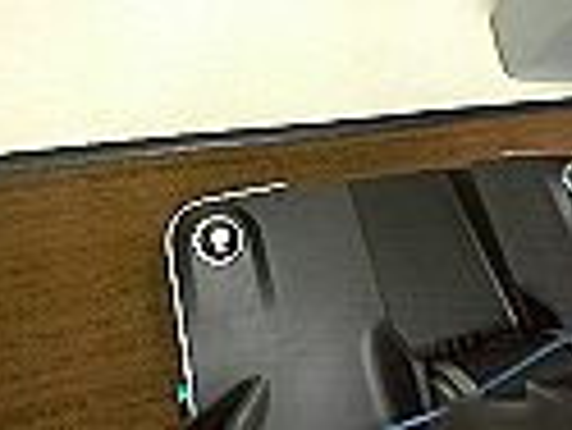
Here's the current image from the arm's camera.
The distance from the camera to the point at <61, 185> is 68.3 cm.
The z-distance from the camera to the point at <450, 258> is 54.9 cm.
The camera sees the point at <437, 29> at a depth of 93.9 cm.
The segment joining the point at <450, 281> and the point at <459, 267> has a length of 2.6 cm.
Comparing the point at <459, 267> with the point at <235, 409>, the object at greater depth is the point at <459, 267>.
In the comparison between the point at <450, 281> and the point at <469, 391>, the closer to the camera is the point at <469, 391>.
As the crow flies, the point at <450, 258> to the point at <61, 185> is 59.7 cm.
